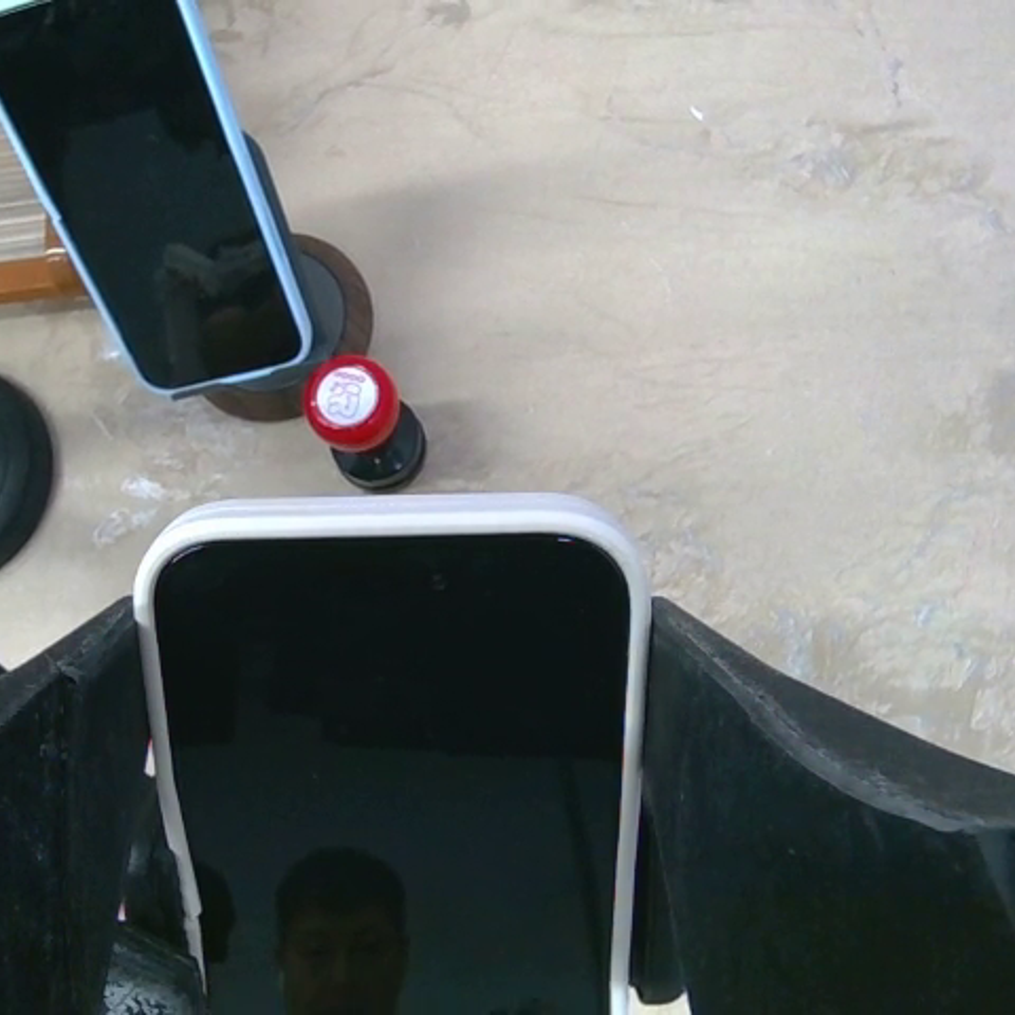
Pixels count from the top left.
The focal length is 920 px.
Sharing only one half of the picture, left or right, which half would mostly show the red knob? Answer: left
If the phone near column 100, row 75 tows the red knob behind it, which way is the pair heading in the image, right or left? Answer: left
If the phone gets towed away from the middle of the image, which side goes first, left or right? Answer: left
